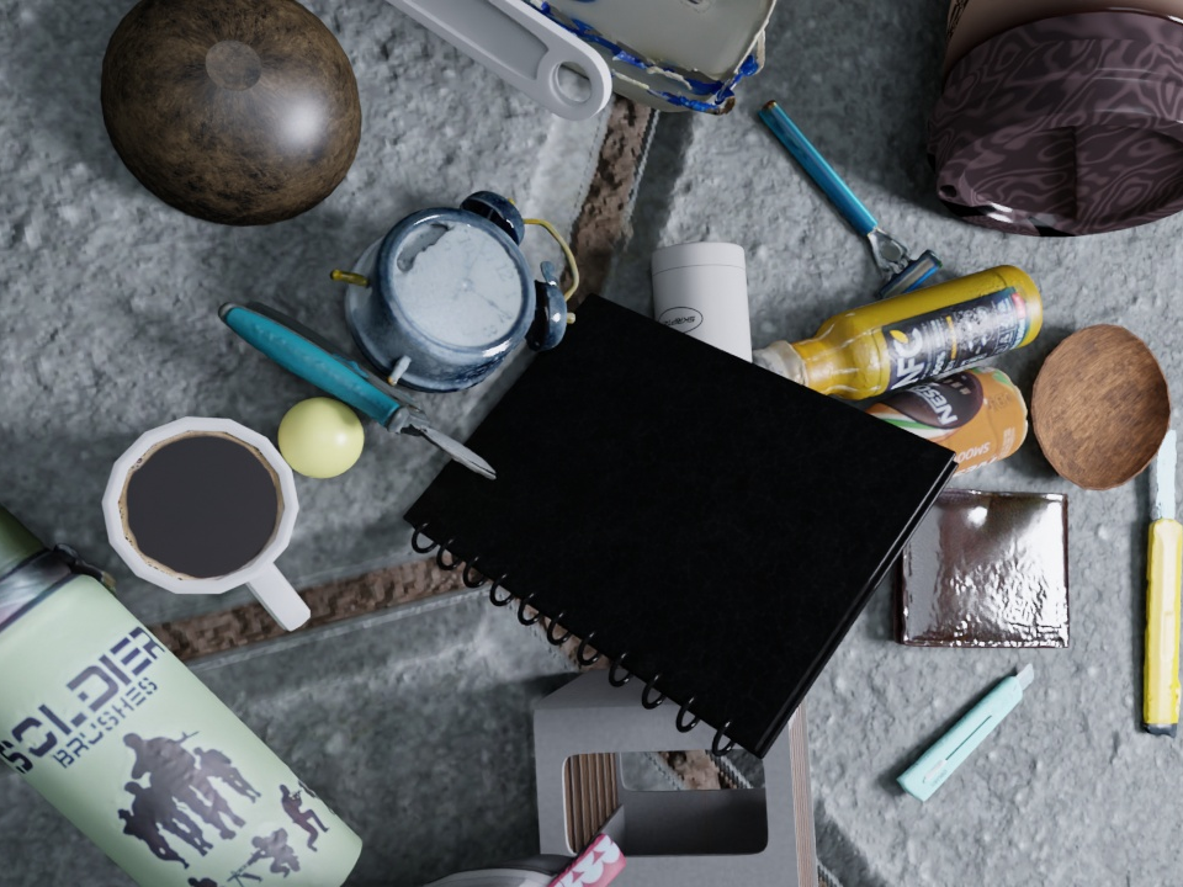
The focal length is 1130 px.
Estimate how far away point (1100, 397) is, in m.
0.728
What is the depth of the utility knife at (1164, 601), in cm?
75.9
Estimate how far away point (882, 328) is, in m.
0.647
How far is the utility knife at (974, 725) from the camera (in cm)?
69.9
